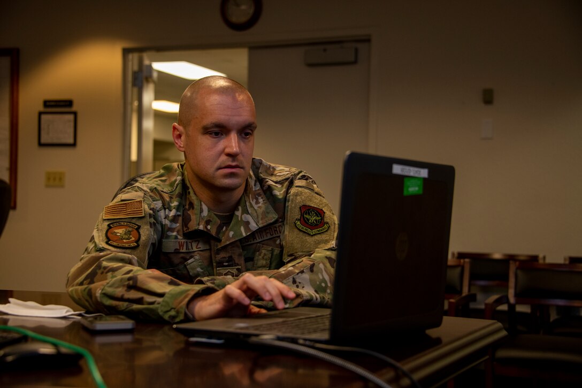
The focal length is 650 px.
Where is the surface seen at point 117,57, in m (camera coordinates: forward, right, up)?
(5.11, -1.35, 1.06)

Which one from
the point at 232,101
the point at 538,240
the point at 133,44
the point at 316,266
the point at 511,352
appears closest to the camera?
the point at 316,266

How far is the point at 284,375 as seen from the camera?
0.76m

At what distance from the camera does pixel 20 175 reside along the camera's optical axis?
5.25m

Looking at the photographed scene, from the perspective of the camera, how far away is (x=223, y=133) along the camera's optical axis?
176cm

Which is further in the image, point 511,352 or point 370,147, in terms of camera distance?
point 370,147

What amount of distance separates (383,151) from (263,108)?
38.2 inches

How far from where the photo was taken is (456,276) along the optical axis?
3295 mm

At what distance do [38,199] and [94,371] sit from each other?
486cm

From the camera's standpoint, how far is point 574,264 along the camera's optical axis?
295cm

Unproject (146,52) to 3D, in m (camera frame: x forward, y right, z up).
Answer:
(5.12, -1.13, 1.11)

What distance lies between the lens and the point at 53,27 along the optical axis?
17.2 feet

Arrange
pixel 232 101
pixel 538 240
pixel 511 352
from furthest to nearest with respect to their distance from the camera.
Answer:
1. pixel 538 240
2. pixel 511 352
3. pixel 232 101

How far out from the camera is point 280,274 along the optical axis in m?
1.45

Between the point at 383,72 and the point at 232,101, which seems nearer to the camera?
the point at 232,101

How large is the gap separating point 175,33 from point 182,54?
23 cm

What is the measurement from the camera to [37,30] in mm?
5258

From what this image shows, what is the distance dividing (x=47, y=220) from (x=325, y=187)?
7.41ft

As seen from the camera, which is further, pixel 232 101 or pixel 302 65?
pixel 302 65

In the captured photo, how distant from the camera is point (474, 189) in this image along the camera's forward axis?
14.1 feet

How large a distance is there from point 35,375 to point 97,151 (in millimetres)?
4562

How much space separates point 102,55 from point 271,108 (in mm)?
1449

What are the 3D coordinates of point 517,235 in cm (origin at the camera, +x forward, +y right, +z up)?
(420, 145, -27)
